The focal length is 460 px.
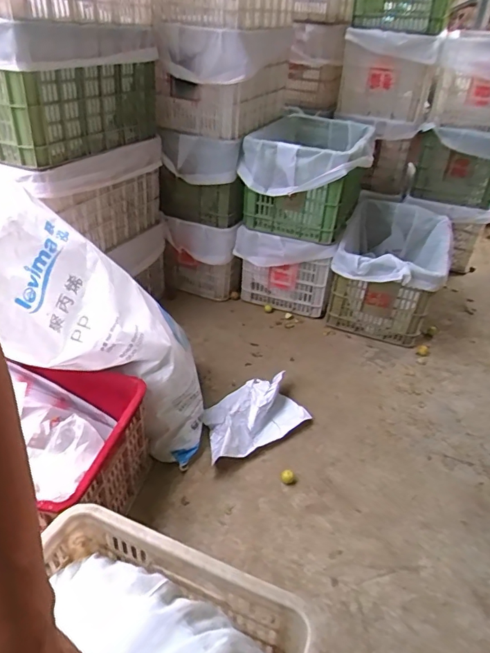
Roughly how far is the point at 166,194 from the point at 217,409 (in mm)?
878

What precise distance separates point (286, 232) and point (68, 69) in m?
0.87

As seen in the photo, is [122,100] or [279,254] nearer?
[122,100]

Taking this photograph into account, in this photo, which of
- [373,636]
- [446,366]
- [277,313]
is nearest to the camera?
[373,636]

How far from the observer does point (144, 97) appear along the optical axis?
146.9 cm

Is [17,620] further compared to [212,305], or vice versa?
[212,305]

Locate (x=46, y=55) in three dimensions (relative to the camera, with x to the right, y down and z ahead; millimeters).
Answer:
(-466, -636, 1091)

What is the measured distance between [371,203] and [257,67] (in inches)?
30.70

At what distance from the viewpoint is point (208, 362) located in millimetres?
1640

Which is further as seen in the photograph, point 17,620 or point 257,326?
point 257,326

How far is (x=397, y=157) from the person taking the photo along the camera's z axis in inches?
78.02

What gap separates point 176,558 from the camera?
23.45 inches

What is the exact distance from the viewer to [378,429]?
4.490 feet

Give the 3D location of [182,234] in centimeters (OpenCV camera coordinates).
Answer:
(-24.5, -35.9, 181.9)

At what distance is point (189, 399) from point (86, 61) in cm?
92.4

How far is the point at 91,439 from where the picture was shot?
95.3 cm

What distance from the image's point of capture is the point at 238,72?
1.46 m

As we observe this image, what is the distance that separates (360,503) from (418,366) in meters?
0.68

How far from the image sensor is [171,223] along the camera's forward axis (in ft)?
6.00

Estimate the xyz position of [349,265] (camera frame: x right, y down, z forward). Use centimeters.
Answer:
(36.0, -21.2, 160.7)

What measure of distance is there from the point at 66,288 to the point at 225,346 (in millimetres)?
807

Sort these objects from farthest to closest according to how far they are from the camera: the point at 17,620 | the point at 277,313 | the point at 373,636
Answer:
the point at 277,313 → the point at 373,636 → the point at 17,620

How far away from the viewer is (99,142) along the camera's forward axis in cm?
133.5
